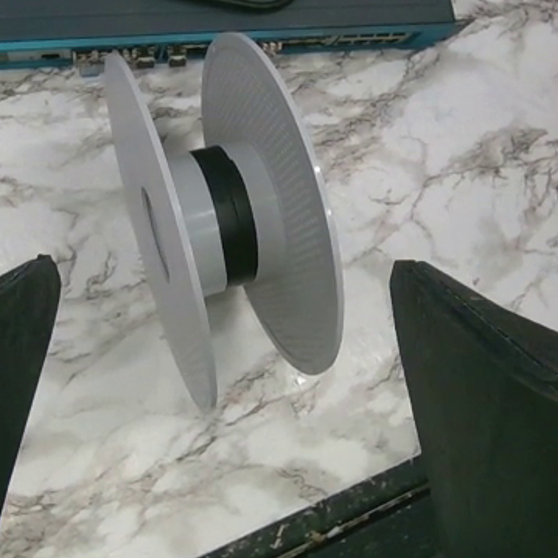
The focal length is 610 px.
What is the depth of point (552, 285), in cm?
51.7
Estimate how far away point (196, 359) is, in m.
0.288
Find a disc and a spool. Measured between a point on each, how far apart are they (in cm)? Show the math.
Disc: at (247, 106), depth ≈ 32.0 cm
Spool: at (227, 215), depth ≈ 31.0 cm
Offset in the image plane ≈ 5.8 cm
Depth offset = 32.0 − 31.0 = 1.0 cm
Straight-line distance = √(offset in the image plane² + depth offset²) = √(5.8² + 1.0²) = 5.9 cm
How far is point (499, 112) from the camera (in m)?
0.530
